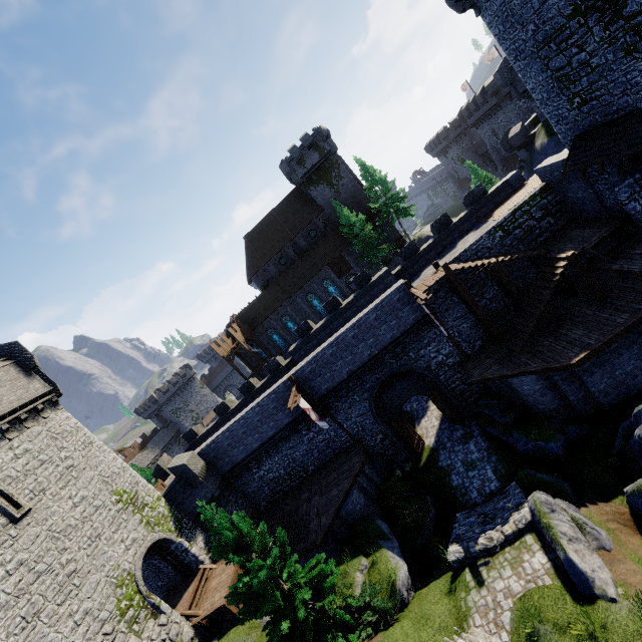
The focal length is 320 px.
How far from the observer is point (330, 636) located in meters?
12.3

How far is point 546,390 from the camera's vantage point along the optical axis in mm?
17125

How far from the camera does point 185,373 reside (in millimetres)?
70812

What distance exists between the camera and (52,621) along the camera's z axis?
42.8 feet

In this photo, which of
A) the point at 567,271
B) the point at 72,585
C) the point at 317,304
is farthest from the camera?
the point at 317,304

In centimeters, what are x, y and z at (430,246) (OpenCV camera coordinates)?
(804, -547, 2348)

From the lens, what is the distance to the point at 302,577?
44.0ft

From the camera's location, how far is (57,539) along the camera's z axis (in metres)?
14.9

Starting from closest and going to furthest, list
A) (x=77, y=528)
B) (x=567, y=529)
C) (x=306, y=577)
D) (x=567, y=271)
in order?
(x=567, y=529) < (x=306, y=577) < (x=77, y=528) < (x=567, y=271)

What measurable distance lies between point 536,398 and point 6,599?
2544 cm

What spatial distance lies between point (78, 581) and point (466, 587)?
660 inches

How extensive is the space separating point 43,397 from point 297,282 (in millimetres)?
31672

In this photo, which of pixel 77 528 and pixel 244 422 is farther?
pixel 244 422

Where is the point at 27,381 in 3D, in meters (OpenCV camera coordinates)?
(-16.62, 3.44, 18.19)

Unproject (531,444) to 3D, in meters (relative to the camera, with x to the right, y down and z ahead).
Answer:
(11.03, 6.50, 16.84)

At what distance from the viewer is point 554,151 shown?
29.6 m

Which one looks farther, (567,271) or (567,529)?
(567,271)

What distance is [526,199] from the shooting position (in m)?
19.4

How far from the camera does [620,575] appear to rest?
32.4ft

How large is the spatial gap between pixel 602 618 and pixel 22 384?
26468 millimetres

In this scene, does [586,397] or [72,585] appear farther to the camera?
[586,397]

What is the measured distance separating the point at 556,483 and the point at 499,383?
5812 mm

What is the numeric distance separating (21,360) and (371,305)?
21036 mm
